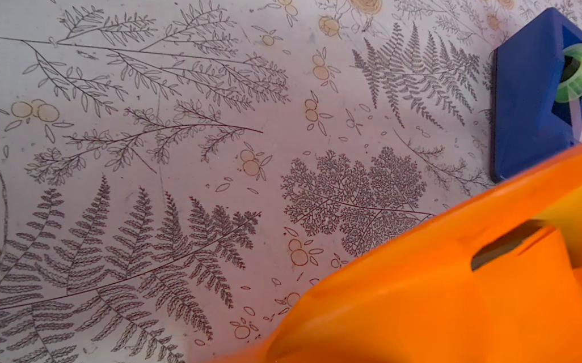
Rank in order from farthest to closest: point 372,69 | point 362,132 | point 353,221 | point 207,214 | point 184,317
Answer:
point 372,69
point 362,132
point 353,221
point 207,214
point 184,317

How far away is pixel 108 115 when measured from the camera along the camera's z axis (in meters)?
0.224

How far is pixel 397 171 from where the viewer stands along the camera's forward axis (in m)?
0.286

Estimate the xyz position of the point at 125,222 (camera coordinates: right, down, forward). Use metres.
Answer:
(-0.084, 0.021, 0.209)

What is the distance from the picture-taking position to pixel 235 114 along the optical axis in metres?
0.252

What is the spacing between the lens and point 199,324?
0.204m

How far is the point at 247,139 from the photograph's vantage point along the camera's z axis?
250 millimetres

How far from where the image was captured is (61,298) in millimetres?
189

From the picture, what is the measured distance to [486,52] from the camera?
0.383 metres

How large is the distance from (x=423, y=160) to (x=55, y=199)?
0.797ft

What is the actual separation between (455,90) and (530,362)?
0.280m

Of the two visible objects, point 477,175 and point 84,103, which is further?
point 477,175

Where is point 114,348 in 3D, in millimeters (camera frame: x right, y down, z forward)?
(-82, 74, 189)

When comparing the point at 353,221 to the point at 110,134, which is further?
the point at 353,221

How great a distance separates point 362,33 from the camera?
1.053 ft

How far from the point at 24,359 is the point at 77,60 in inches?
5.63

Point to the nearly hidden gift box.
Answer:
(503, 247)

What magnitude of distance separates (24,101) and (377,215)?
210 mm
